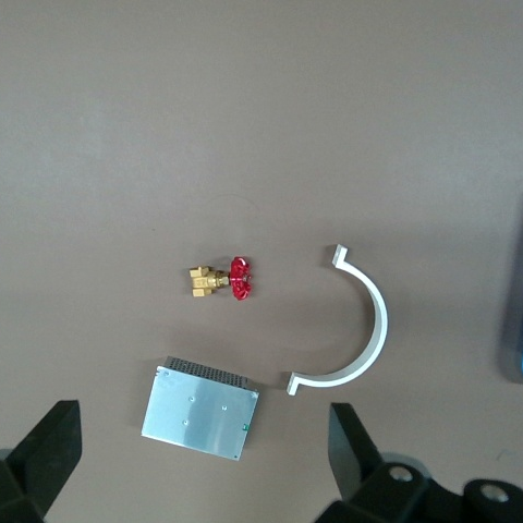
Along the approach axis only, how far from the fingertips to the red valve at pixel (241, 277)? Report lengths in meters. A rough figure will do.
approximately 0.33 m
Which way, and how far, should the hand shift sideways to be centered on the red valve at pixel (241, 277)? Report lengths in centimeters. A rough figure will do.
2 cm right
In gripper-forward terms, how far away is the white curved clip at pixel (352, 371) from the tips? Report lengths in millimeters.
approximately 361 mm
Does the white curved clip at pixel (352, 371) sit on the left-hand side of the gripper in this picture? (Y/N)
N
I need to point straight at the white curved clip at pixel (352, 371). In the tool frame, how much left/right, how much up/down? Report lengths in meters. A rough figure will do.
0.16 m right; 0.10 m down
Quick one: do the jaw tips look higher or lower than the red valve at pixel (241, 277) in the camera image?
lower
